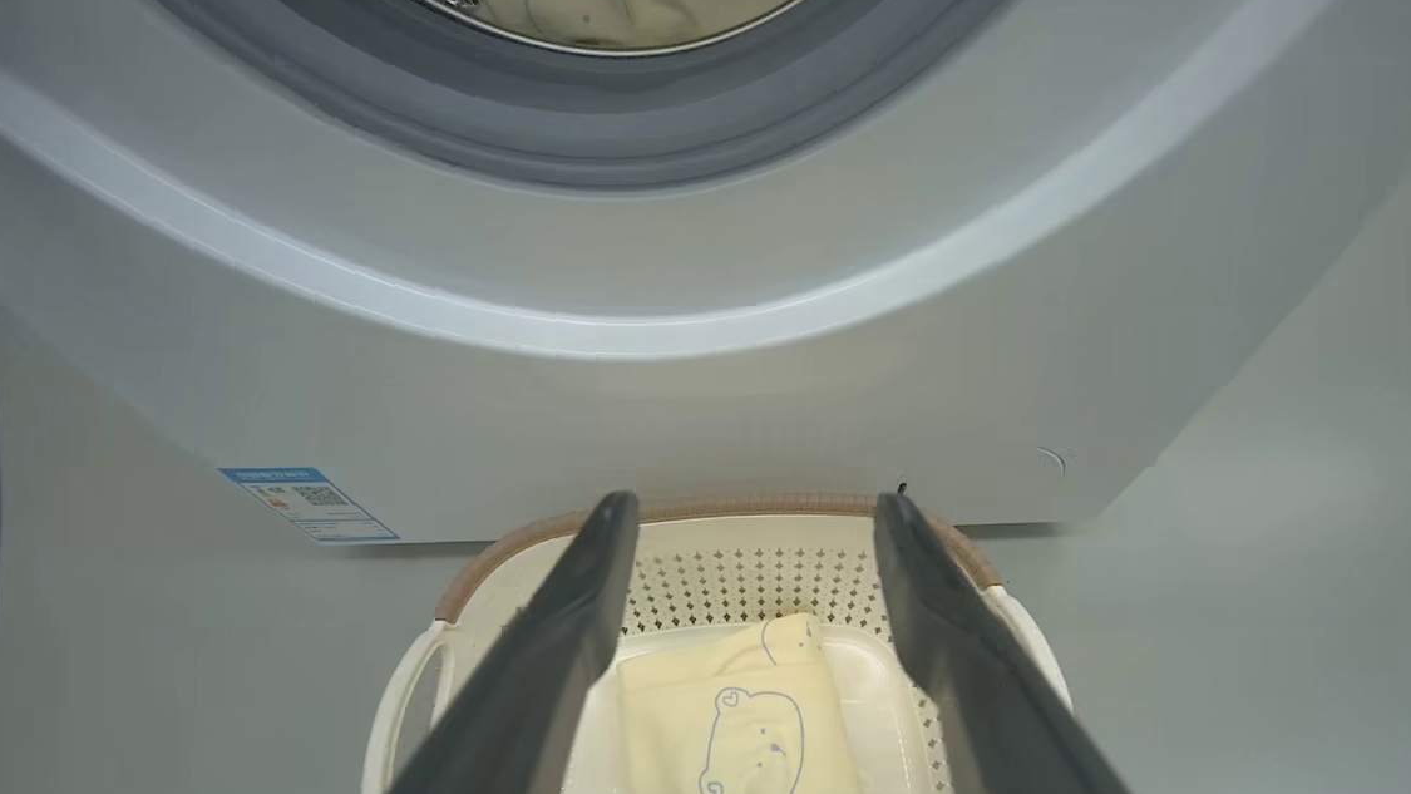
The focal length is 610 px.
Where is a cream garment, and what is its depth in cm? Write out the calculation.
Location: (741, 770)
Endpoints: (629, 775), (848, 747)
Apparent size = sqrt((848 - 629)^2 + (775 - 747)^2) = 221 px
True size ≈ 12.8 cm
Distance from the camera = focal length * true size / apparent size = 610 * 12.8 / 221 = 35.3 cm
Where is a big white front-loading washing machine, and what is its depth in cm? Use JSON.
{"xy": [480, 271], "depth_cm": 26.2}
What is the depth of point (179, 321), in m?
0.253
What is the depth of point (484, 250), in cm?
25.5
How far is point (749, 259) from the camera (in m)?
0.263
